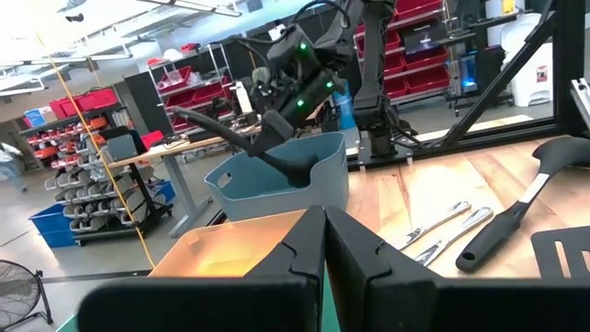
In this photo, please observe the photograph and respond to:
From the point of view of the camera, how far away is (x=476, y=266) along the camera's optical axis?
1.152 ft

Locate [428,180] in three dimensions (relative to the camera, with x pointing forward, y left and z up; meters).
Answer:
(0.599, -0.263, -0.023)

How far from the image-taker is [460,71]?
3650 millimetres

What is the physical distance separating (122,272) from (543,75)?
458.5 centimetres

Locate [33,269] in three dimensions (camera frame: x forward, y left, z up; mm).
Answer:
(2834, 2529, -967)

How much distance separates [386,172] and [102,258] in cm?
292.2

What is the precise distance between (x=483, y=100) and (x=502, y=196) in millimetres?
264

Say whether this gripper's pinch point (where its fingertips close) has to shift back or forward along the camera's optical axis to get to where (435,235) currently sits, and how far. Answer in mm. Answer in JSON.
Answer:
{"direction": "forward", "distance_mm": 326}

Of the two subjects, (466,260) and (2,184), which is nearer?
(466,260)

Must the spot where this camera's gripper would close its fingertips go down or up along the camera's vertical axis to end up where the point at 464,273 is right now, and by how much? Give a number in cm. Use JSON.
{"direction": "down", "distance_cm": 10.7}

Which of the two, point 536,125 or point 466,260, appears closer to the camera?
point 466,260

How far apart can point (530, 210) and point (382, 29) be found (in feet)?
1.563

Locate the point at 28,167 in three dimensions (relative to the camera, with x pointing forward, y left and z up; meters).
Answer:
(4.428, 4.037, 0.023)

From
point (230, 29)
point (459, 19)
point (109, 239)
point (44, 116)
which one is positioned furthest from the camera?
point (230, 29)

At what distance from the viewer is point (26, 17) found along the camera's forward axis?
151.37 inches

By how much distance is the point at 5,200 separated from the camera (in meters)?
4.130

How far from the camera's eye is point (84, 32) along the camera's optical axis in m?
4.260

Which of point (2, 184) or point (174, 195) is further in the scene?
point (2, 184)

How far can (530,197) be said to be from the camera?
1.349 ft

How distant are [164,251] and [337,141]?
235.5 centimetres

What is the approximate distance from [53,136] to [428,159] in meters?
3.343

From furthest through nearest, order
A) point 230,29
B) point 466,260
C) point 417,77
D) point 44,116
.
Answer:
point 230,29
point 417,77
point 44,116
point 466,260

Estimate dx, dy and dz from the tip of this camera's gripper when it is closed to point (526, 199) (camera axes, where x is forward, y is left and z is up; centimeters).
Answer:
(30.0, -30.8, -2.4)

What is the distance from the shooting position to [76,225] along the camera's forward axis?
10.112 feet

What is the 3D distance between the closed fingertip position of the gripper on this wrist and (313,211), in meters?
0.013

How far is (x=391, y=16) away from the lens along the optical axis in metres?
0.681

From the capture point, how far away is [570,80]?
58.2cm
